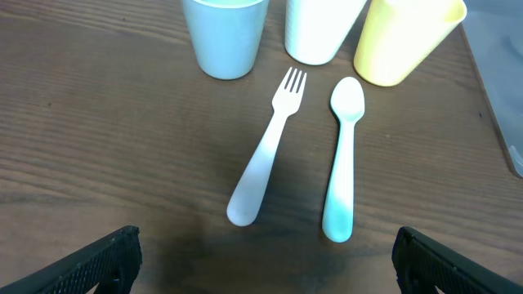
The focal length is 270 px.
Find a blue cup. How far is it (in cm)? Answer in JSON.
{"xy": [225, 21], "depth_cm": 19.7}
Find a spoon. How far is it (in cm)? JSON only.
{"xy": [347, 100], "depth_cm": 25.3}
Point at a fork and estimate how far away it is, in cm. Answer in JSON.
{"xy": [243, 205], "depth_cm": 19.4}
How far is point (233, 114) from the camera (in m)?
0.241
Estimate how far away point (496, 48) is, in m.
0.344
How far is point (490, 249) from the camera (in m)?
0.200
